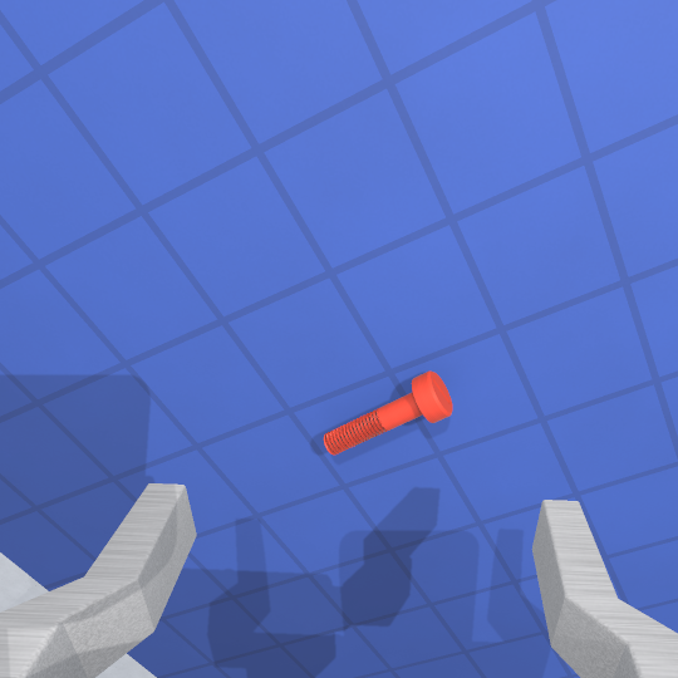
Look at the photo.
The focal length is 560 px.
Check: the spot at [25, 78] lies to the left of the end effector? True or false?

true

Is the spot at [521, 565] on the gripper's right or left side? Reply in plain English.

Pretty sure it's right.

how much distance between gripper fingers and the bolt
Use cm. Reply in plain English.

It measures 4.0 centimetres.

